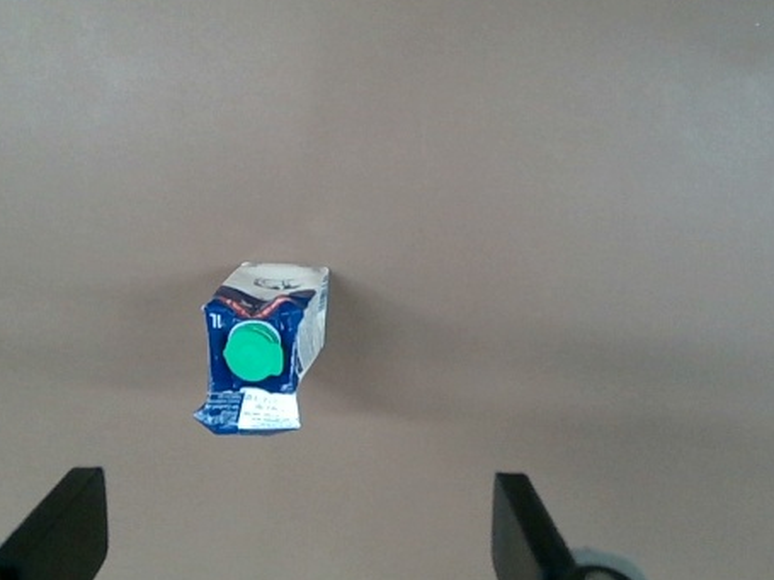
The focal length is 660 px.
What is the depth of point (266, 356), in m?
0.405
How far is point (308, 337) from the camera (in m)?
0.467
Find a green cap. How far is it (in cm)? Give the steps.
Pixel: (252, 349)
Edge pixels: (223, 352), (283, 352)
Size in pixels = 283 − 223 = 60 px
Actual size ≈ 3.8 cm
Depth = focal length × actual size ÷ size in pixels = 660 × 3.8 ÷ 60 = 41.8 cm
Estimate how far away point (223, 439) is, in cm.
59.3
